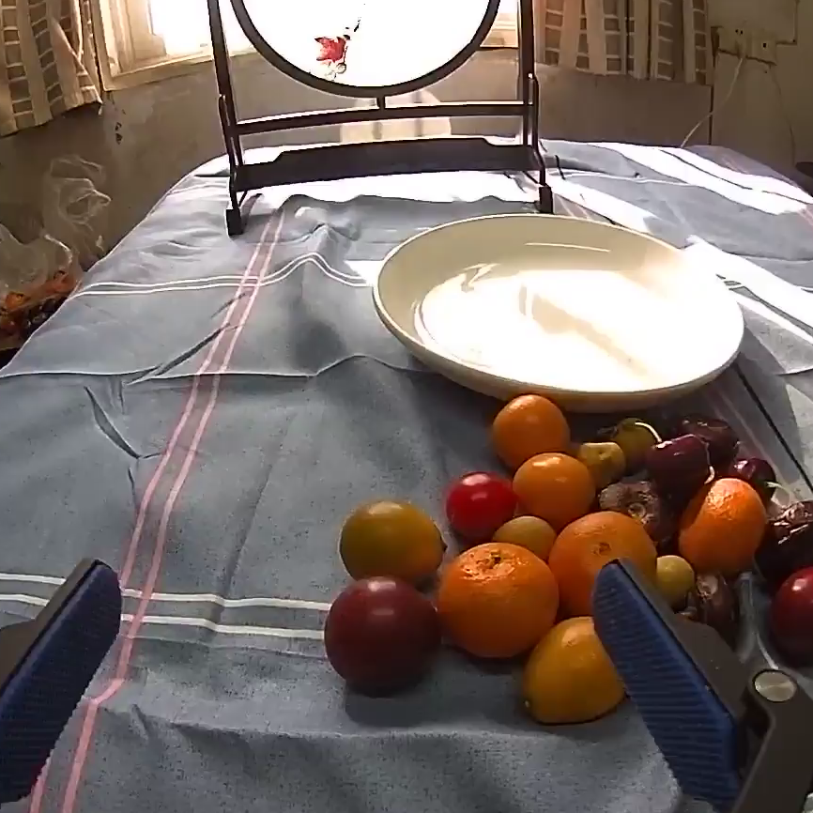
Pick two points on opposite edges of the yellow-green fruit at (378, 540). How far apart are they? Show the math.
Real span: about 4.2 cm
Edge pixels: (340, 537), (445, 547)
Span in the image = sqrt((445 - 340)^2 + (547 - 537)^2) = 105 px
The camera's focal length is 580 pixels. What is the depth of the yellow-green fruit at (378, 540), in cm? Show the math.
Distance from the camera = focal length * real span / span in the image = 580 * 4.2 / 105 = 23.2 cm
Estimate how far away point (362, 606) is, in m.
0.188
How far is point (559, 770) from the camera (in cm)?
14.4
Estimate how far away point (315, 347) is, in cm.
37.4
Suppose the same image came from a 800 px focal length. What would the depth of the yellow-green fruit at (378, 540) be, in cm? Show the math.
Distance from the camera = focal length * real span / span in the image = 800 * 4.2 / 105 = 32.0 cm
